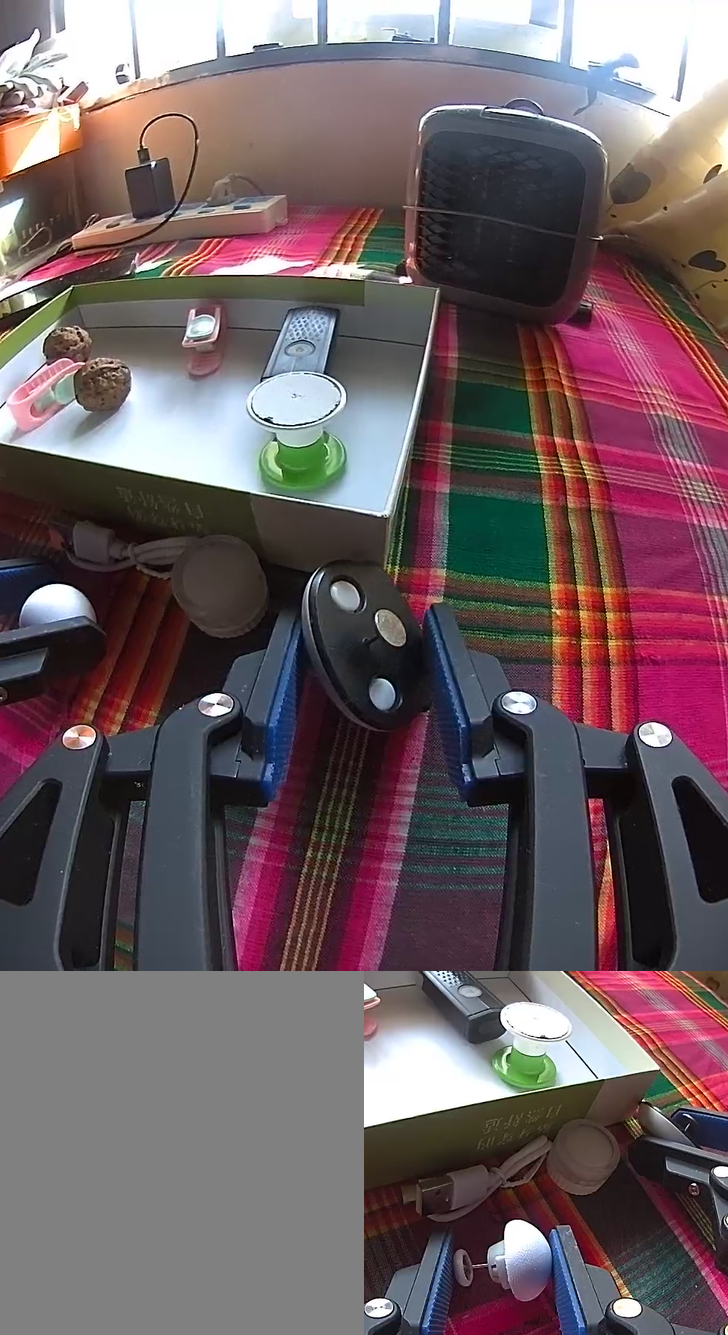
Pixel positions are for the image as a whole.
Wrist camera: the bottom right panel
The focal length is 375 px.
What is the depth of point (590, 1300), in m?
0.08
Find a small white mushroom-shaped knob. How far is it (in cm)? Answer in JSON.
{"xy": [525, 1261], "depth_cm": 10.4}
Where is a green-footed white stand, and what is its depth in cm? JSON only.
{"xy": [531, 1045], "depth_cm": 16.7}
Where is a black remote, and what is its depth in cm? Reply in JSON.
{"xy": [462, 1000], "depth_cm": 18.4}
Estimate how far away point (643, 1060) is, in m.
0.16
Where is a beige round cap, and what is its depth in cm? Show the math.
Pixel: (583, 1157)
Opposite edges: (563, 1190), (601, 1126)
Size in pixels = sqrt((601 - 563)**2 + (1190 - 1126)**2) = 74 px
Actual size ~ 3.1 cm
Depth = focal length * actual size / size in pixels = 375 * 3.1 / 74 = 15.7 cm
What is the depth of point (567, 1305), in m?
0.08
